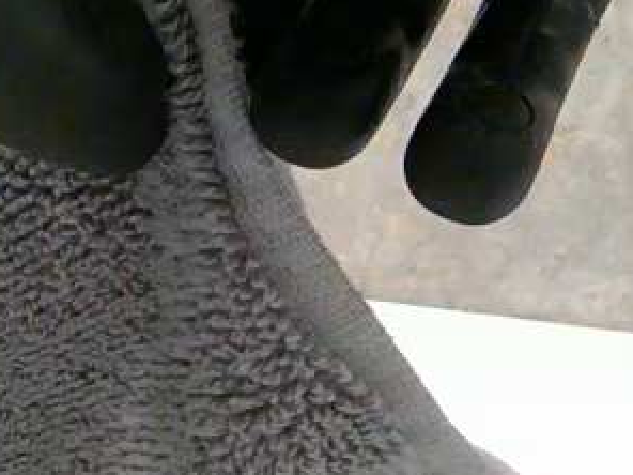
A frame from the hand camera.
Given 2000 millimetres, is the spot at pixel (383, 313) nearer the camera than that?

yes

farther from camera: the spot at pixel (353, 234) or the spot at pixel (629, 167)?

The spot at pixel (353, 234), it's more distant.

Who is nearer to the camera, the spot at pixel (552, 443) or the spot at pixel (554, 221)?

The spot at pixel (552, 443) is the nearer one.

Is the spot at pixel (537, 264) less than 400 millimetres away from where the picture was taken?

no

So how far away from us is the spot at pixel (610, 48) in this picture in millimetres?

Close to 608 millimetres.

